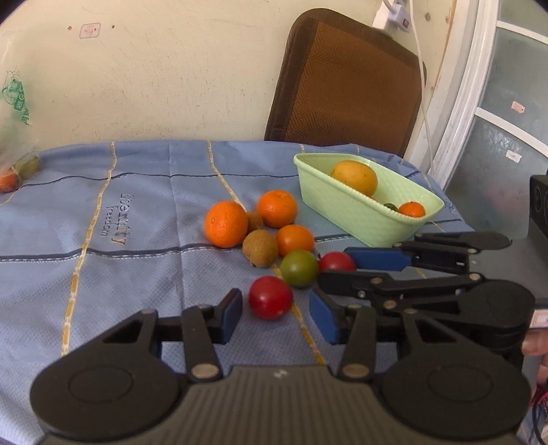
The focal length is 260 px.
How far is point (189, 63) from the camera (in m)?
0.309
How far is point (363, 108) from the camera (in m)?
0.457
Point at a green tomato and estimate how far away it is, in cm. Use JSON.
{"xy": [299, 267], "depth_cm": 18.4}
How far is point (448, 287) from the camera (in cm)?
12.0
